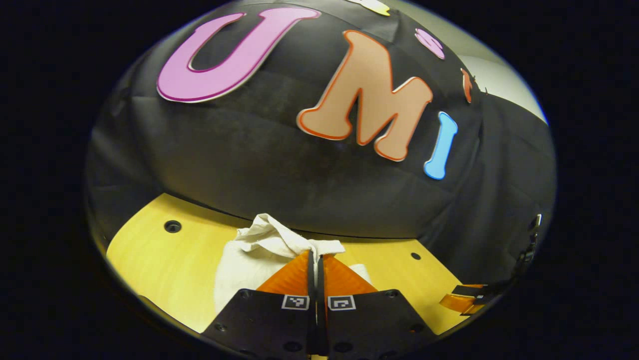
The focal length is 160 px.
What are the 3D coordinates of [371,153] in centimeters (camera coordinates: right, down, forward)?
(11.7, -7.6, 34.2)

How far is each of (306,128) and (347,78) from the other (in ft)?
0.445

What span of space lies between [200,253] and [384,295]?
37.3cm

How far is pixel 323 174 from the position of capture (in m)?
0.337

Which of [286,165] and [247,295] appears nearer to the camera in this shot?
[247,295]

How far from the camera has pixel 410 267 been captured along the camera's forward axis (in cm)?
42.8

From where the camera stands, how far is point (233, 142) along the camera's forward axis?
0.256 m

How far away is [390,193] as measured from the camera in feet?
1.379

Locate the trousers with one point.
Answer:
(259, 250)

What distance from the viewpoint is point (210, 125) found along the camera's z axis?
224 millimetres

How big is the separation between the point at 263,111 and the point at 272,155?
0.313 ft

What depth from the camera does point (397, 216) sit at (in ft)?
1.592

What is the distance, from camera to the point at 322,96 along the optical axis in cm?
24.6

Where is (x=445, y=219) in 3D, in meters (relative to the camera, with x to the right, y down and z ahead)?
(0.646, 0.207, 0.613)

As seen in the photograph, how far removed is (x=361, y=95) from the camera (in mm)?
264

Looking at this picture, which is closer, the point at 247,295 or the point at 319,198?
the point at 247,295

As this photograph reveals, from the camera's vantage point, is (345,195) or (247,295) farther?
(345,195)

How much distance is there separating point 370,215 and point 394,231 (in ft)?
0.615
